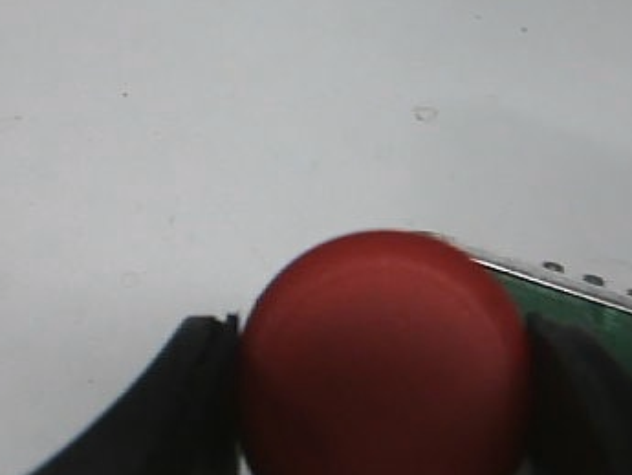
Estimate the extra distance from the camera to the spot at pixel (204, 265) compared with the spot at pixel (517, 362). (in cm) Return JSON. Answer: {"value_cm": 21.4}
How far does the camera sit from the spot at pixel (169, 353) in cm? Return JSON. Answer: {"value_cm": 11.3}
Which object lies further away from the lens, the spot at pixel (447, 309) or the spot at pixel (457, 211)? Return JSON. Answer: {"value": "spot at pixel (457, 211)"}
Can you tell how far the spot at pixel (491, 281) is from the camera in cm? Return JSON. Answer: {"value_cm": 12.0}
